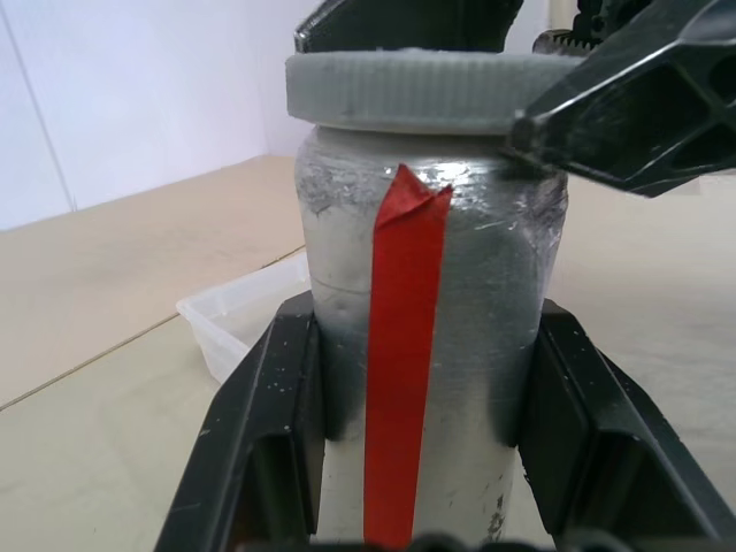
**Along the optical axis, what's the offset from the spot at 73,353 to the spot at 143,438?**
roughly -2.8 in

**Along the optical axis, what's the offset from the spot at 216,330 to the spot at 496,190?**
roughly -6.0 in

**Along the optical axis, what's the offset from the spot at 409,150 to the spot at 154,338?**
roughly 9.2 in

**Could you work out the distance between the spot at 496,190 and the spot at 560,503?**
roughly 1.9 in

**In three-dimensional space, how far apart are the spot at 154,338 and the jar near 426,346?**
roughly 10.8 in

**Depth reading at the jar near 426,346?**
roughly 2.6 in

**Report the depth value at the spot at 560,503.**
roughly 2.6 in

